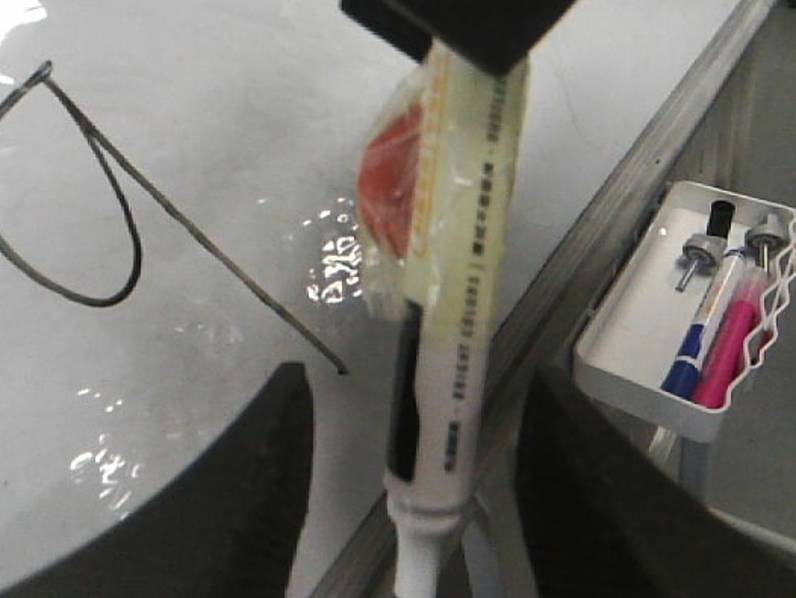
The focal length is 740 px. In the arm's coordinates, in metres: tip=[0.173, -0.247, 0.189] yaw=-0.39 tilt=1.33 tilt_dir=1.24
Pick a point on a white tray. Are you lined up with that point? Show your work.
White tray: at (625, 348)
Where the gripper would land if lowered vertically: (414, 416)
Gap right in the picture ~ 0.086 m
Gap up in the picture ~ 0.251 m
Picture right, in the arm's axes = (cos(yaw), sin(yaw)) = (cos(-0.39), sin(-0.39)) = (0.925, -0.380)
Picture up, in the arm's axes = (-sin(yaw), cos(yaw)) = (0.380, 0.925)
Move = gap right * picture right + gap up * picture up = 0.086 * (0.925, -0.380) + 0.251 * (0.380, 0.925) = (0.175, 0.199) m
Goal = tip + move = (0.173, -0.247) + (0.175, 0.199) = (0.348, -0.048) m
Length of the move = sqrt(0.175**2 + 0.199**2) = 0.265 m
Lined up (within 0.02 m)? 0.265 >= 0.02, so no
